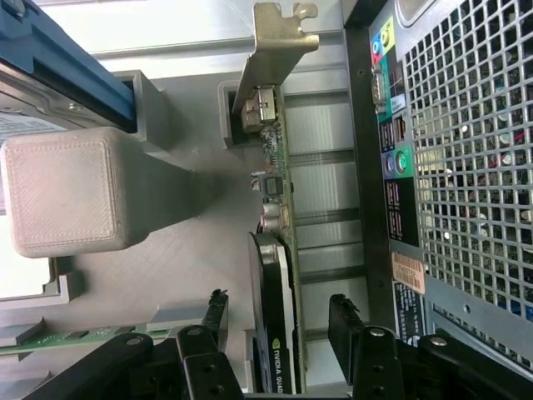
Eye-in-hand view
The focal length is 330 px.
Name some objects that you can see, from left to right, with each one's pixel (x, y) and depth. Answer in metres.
- green circuit board: [43, 340]; 0.195 m
- white plastic box: [67, 192]; 0.073 m
- green circuit board: [274, 137]; 0.149 m

